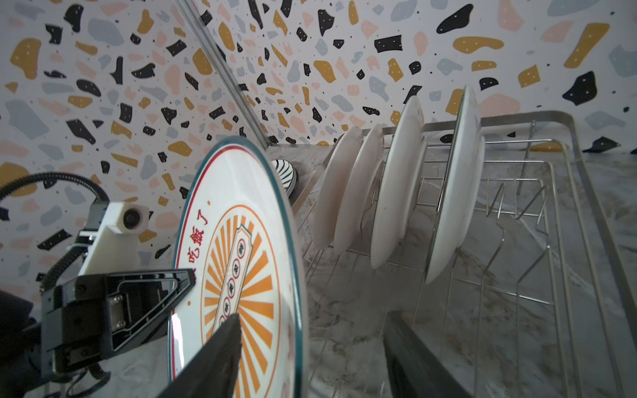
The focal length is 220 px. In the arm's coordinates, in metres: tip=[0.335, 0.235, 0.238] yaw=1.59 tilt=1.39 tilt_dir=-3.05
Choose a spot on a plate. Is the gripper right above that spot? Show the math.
Plate: pixel (237, 245)
Where the gripper would land: (311, 324)
Gap right in the picture ≈ -0.056 m
Gap up in the picture ≈ 0.061 m
Picture right, in the arm's axes = (cos(yaw), sin(yaw)) = (cos(1.59), sin(1.59)) = (-0.019, 1.000)
Picture up, in the arm's axes = (-sin(yaw), cos(yaw)) = (-1.000, -0.019)
Move = gap right × picture right + gap up × picture up = -0.056 × (-0.019, 1.000) + 0.061 × (-1.000, -0.019) = (-0.060, -0.057) m
Target = tip + move = (0.335, 0.235) + (-0.060, -0.057) = (0.275, 0.178) m
Distance to move = √((-0.060)² + (-0.057)²) = 0.083 m
Lined up (within 0.02 m)? 0.083 ≥ 0.02, so no
